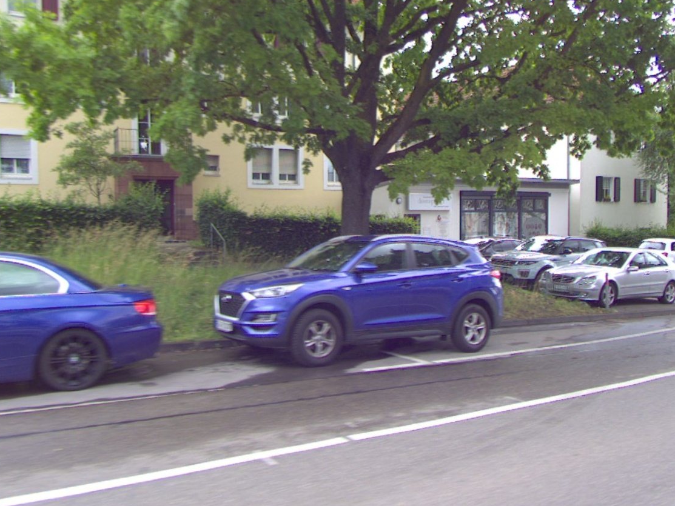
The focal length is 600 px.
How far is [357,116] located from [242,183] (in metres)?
13.3

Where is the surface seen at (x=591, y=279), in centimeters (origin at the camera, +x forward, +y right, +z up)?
(1485, 614, -61)

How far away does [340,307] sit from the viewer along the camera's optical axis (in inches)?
301

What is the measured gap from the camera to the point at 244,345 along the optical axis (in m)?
8.59

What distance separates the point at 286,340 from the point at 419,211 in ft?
67.2

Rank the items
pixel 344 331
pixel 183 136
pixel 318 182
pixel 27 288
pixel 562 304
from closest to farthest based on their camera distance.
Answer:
1. pixel 27 288
2. pixel 344 331
3. pixel 183 136
4. pixel 562 304
5. pixel 318 182

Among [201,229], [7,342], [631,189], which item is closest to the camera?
[7,342]

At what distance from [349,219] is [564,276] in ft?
18.2

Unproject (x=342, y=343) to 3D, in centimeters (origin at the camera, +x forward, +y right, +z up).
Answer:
(882, 7, -128)

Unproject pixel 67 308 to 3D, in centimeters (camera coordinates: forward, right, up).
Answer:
(580, -268, -53)

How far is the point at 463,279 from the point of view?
878 cm

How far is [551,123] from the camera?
14.3 metres

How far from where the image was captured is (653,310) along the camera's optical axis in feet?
49.2

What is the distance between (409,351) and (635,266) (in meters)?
9.97

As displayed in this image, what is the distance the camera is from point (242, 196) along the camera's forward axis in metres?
25.6

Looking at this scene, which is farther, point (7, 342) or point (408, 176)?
point (408, 176)

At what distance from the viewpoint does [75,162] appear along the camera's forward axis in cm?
1914

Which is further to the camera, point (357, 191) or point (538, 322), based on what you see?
point (357, 191)

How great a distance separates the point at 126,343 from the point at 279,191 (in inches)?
812

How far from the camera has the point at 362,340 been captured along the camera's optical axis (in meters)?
9.13

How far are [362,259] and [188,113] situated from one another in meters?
4.36

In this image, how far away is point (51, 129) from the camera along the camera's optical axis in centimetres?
1186

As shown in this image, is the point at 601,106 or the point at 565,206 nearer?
the point at 601,106
